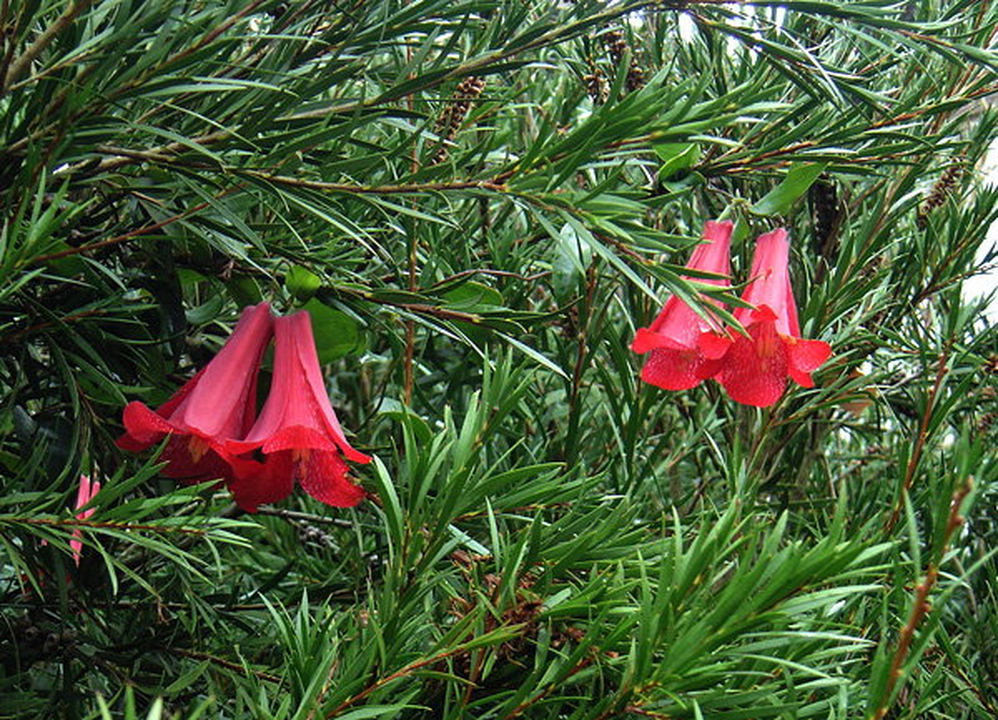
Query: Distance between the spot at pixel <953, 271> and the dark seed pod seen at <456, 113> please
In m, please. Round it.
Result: About 0.30 metres apart.
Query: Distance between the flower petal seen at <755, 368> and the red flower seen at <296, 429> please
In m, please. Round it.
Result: About 0.21 metres apart.
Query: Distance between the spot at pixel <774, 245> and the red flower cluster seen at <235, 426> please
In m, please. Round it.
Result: About 0.28 metres apart.
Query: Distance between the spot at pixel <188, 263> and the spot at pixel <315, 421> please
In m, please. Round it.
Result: About 0.08 metres apart.
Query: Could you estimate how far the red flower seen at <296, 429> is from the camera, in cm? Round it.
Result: Maybe 59 centimetres.
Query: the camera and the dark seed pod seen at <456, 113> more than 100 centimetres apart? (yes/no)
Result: No.
